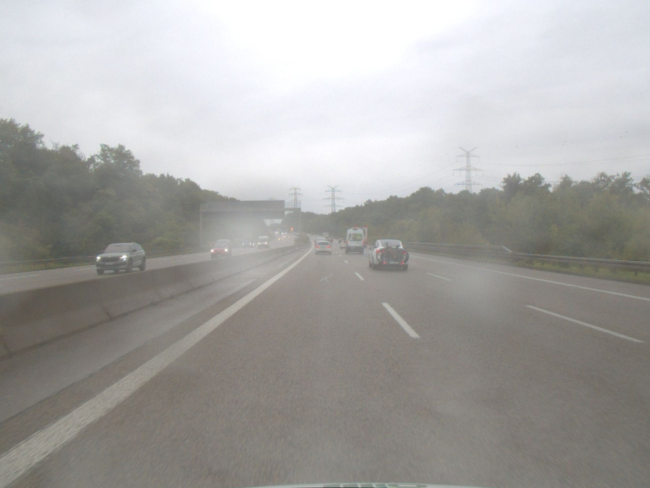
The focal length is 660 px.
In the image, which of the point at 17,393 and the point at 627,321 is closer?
the point at 17,393

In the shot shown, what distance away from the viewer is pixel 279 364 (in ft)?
26.5

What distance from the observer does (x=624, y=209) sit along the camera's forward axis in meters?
47.3

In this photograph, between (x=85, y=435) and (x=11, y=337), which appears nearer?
(x=85, y=435)

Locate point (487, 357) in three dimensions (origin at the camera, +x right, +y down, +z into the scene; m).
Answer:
(2.15, 1.43, 8.63)

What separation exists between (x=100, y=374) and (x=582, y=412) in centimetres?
516

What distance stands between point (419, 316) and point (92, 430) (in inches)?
353

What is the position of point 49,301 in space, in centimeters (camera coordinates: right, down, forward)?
(-433, 86, 1042)

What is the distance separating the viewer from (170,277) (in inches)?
732

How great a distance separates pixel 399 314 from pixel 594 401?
299 inches

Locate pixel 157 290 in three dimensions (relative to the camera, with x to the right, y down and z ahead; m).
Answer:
(-4.26, 1.12, 16.82)

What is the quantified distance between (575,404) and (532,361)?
91.9 inches

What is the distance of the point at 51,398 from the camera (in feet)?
21.1

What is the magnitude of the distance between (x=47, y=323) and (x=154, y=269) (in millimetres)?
6812

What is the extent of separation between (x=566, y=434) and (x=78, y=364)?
232 inches

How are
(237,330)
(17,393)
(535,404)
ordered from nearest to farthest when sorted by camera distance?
1. (535,404)
2. (17,393)
3. (237,330)

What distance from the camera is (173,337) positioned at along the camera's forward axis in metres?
10.6

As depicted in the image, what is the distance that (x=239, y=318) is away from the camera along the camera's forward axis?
1301 centimetres

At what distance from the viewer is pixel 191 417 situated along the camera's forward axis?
5.79 metres

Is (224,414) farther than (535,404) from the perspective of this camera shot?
No

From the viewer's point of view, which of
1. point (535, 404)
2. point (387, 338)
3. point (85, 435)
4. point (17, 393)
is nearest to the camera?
point (85, 435)

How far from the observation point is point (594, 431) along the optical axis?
5.40m

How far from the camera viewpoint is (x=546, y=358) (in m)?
8.67
